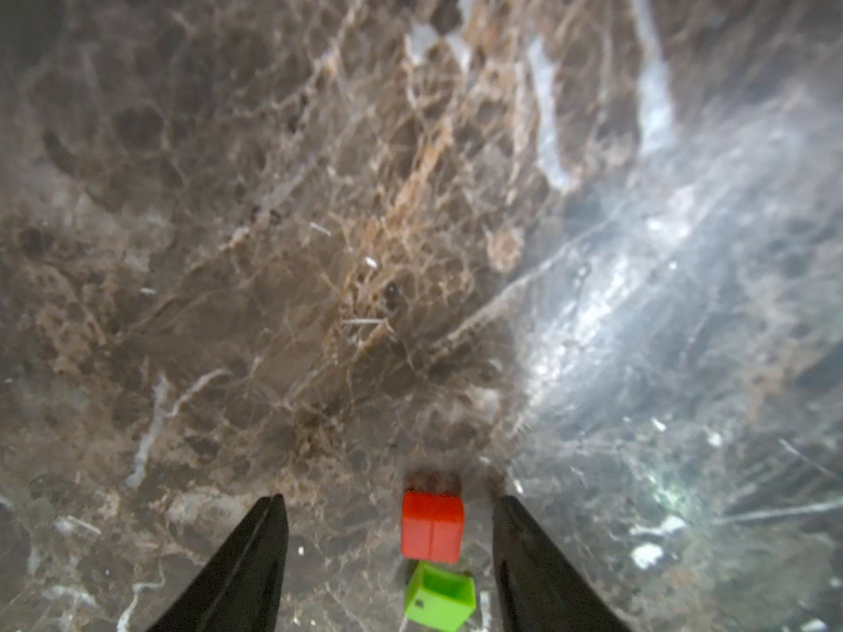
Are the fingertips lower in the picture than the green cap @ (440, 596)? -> no
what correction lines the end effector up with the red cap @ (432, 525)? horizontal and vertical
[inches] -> right by 0.5; down by 0.1
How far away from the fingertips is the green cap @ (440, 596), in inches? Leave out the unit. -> 1.4
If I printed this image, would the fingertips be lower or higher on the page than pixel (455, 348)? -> lower
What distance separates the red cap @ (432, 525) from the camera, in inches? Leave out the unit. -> 3.7
